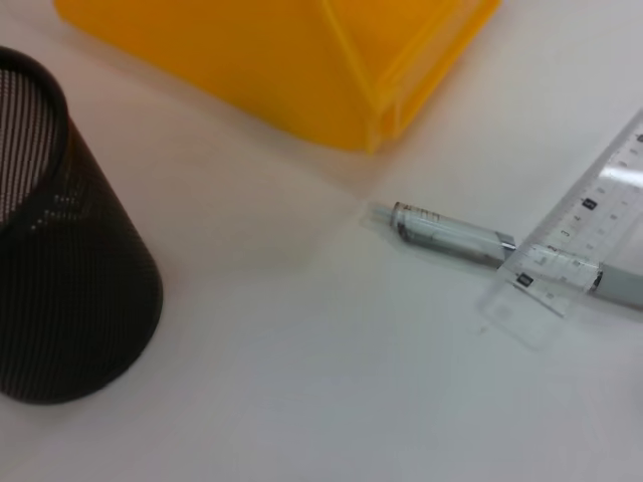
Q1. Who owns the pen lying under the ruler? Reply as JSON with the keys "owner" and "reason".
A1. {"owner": null, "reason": "The photo doesn't show who the pen belongs to, so I can't tell."}

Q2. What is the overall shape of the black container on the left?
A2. It is roughly cylindrical.

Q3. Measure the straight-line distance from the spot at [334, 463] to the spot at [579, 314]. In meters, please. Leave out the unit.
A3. 0.11

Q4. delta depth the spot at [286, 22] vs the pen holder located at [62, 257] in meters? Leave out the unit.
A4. 0.04

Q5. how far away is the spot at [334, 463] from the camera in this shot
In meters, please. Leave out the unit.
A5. 0.22

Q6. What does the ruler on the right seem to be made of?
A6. It seems to be made of clear plastic.

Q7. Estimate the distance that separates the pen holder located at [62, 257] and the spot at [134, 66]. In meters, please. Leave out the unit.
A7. 0.17

